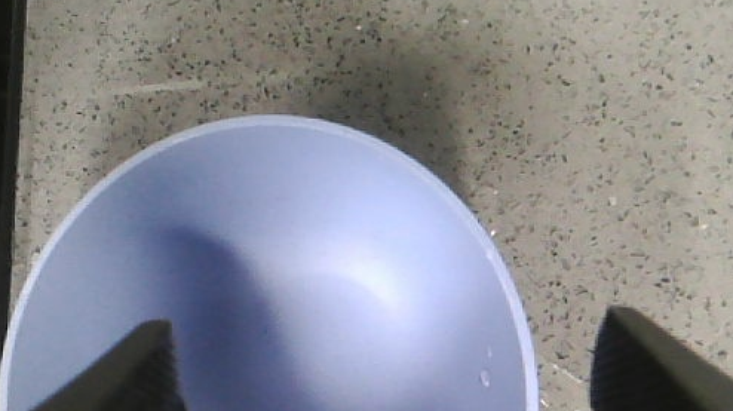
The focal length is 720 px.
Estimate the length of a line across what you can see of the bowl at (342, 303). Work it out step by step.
Actual size ≈ 14.6 cm
Edge pixels: (9, 328), (527, 328)
Size in pixels = 527 − 9 = 518 px
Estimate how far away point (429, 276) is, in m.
0.23
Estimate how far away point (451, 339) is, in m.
0.23
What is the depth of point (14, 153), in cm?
29.7
